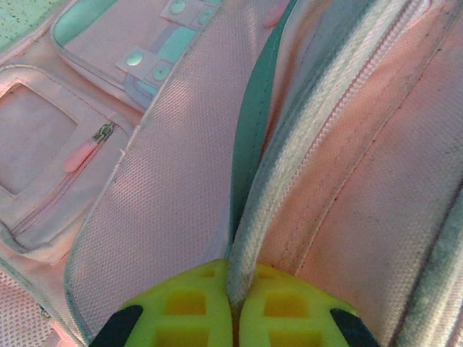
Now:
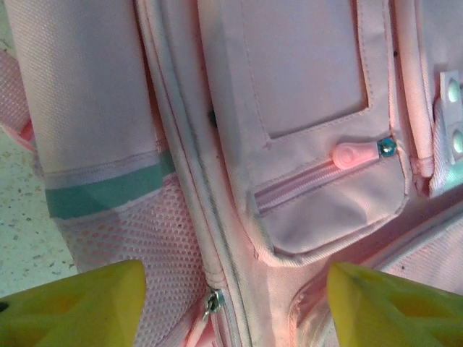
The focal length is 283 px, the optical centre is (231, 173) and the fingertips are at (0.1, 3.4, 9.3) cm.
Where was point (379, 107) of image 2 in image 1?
[86, 118]
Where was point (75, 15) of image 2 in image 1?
out of view
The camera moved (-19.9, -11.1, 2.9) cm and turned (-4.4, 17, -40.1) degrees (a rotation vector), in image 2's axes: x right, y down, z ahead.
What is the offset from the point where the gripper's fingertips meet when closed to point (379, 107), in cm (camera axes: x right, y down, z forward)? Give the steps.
Same point in image 1: (86, 118)
Lens distortion: small
Without the rotation = (86, 118) rotated by (4.4, -17, 40.1) degrees = (60, -49)
Disparity in x = 60 − 379 = -319 px
Pixels from centre = 60 − 231 = -171 px
Depth = (focal length × move right − pixels from centre × move ahead) ÷ disparity = (283 × (-19.9) − (-171) × 2.9) ÷ (-319) = (-5631.7 − (-495.9)) ÷ (-319) = -5135.8 ÷ (-319) = 16.1 cm
Right of the camera = (x − centre x) × depth ÷ focal length = (379 − 231) × 16.1 ÷ 283 = 8.4 cm
Down from the camera = (y − centre y) × depth ÷ focal length = (107 − 173) × 16.1 ÷ 283 = -3.8 cm
Offset = (right, down, depth) − fingertips = (8.4, -3.8, 16.1) − (0.1, 3.4, 9.3) = (8.3, -7.2, 6.8) cm
Is that point where the fingertips would close? no
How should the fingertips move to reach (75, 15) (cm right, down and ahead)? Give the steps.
Same point in image 1: out of view, so can't triangulate
Estimated depth ≈ 8.9 cm
Right of the camera = (x − centre x) × depth ÷ focal length = (75 − 231) × 8.9 ÷ 283 = -4.9 cm
Down from the camera = (y − centre y) × depth ÷ focal length = (15 − 173) × 8.9 ÷ 283 = -5.0 cm
Offset = (right, down, depth) − fingertips = (-4.9, -5.0, 8.9) − (0.1, 3.4, 9.3) = (-5.0, -8.4, -0.4) cm
Is that point where the fingertips would close? no
